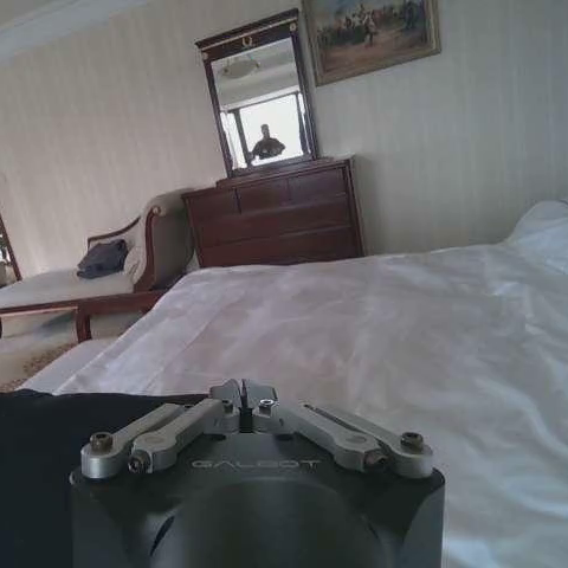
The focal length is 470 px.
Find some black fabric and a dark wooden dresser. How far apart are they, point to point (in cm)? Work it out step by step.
Black fabric: at (105, 259), depth ≈ 354.5 cm
Dark wooden dresser: at (295, 213), depth ≈ 306.0 cm
Difference across the image ≈ 139.3 cm
Depth difference = 354.5 − 306.0 = 48.5 cm
Straight-line distance = √(difference across the image² + depth difference²) = √(139.3² + 48.5²) = 147.5 cm
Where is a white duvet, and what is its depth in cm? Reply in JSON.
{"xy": [468, 348], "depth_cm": 79.6}
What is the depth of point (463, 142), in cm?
304.8
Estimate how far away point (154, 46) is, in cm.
349.5
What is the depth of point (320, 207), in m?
2.996
